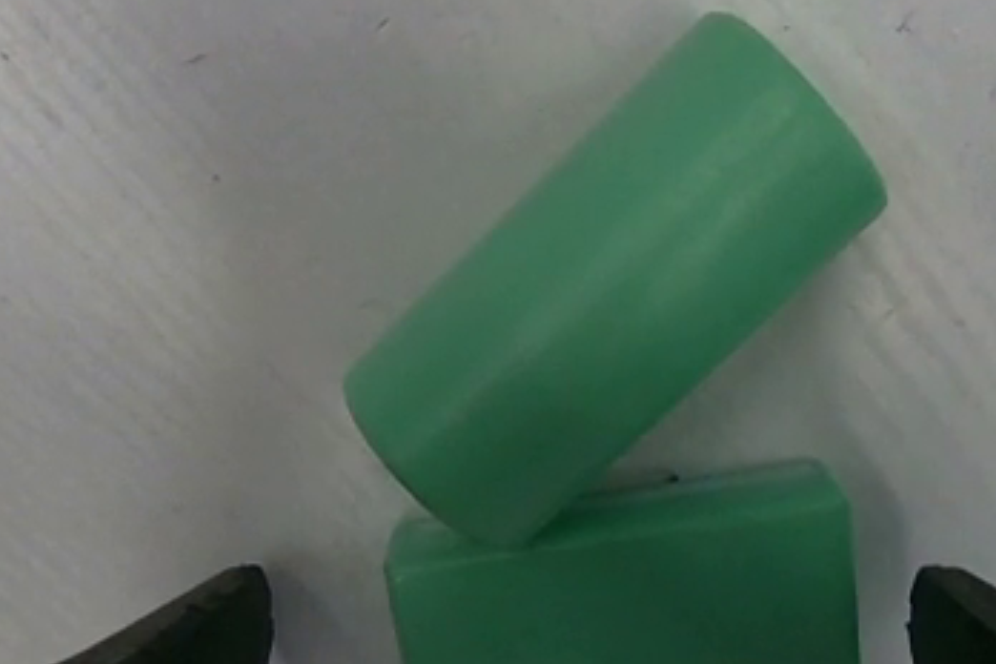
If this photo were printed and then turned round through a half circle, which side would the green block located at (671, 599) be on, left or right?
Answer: left
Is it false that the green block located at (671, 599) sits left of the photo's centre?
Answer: yes
